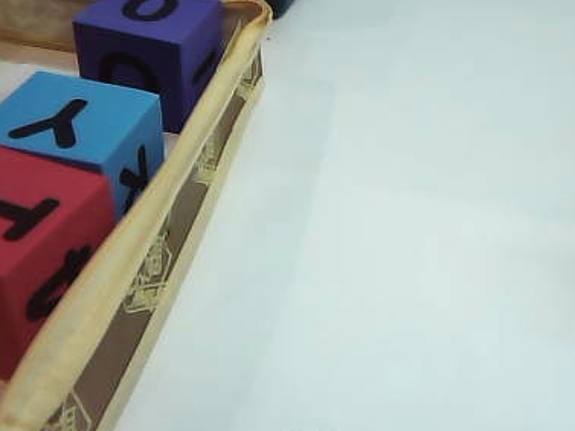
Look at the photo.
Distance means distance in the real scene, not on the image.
spatial distance the point at [125, 145] to the point at [379, 271]: 11 centimetres
the point at [125, 145] depth from viewpoint: 26 centimetres
the cloth-lined basket at [244, 51] camera range: 33 centimetres
estimated depth of the point at [447, 218]: 32 centimetres
the point at [194, 373] observed depth: 25 centimetres
the point at [554, 6] range from camera: 52 centimetres
the point at [386, 200] z distance from camera: 32 centimetres
